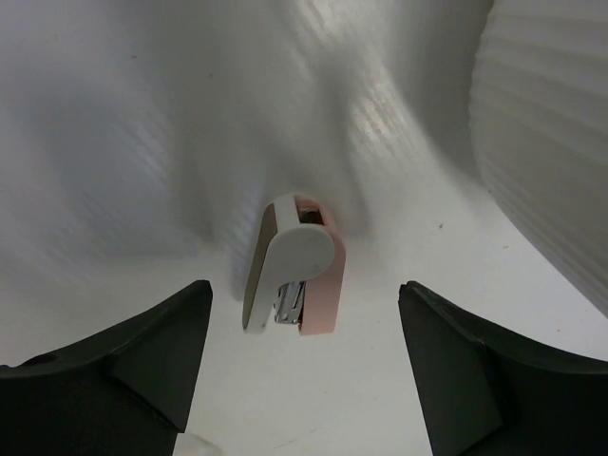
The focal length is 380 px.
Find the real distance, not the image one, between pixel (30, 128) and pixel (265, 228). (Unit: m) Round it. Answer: 0.09 m
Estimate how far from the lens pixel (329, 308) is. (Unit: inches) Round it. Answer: 6 in
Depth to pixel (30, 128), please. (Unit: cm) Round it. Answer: 13 cm
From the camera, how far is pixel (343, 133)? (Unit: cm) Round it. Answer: 14 cm
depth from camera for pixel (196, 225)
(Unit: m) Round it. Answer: 0.16 m
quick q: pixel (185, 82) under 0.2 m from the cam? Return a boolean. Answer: True
